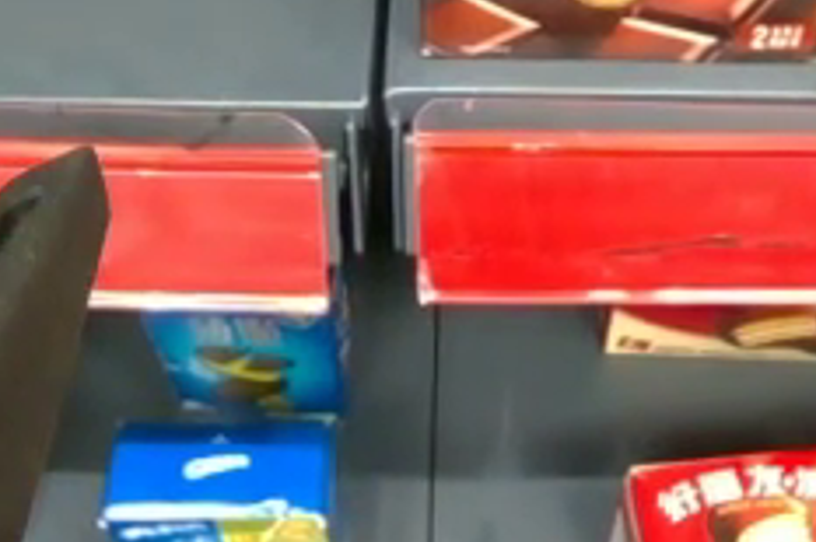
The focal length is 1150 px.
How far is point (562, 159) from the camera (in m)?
0.246
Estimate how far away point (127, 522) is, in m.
0.487
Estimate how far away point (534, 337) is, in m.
0.664
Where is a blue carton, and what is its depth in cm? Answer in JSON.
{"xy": [222, 487], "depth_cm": 49.1}
